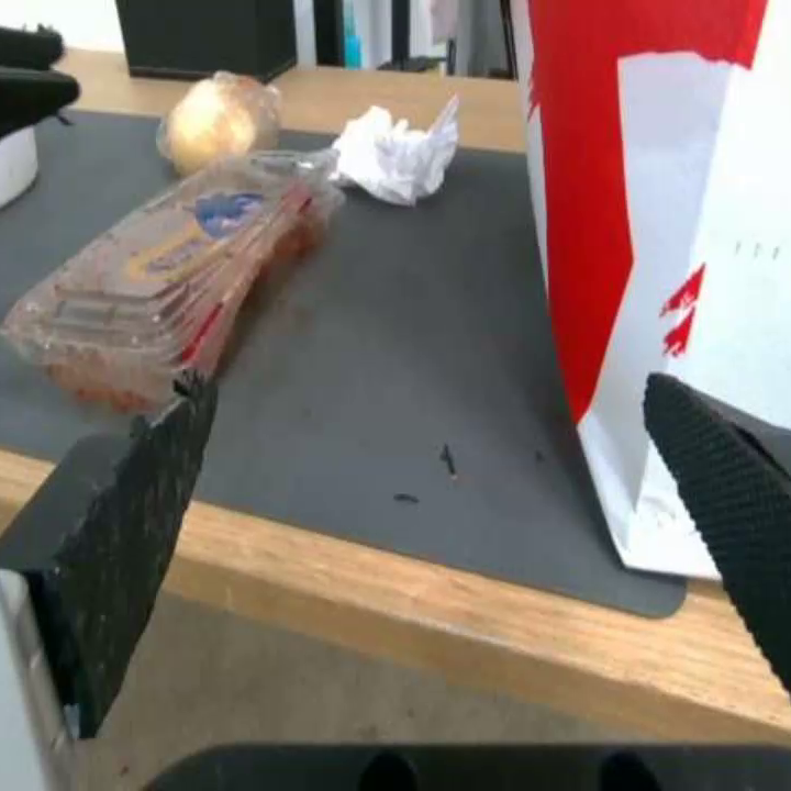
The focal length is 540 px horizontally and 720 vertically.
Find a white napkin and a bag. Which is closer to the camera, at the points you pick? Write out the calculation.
White napkin: at (391, 160), depth ≈ 44.0 cm
Bag: at (724, 146), depth ≈ 15.0 cm
Comparison: 15.0 < 44.0
Closer to the camera: bag
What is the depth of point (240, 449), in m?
0.257
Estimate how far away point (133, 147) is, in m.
0.509
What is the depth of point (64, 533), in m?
0.079
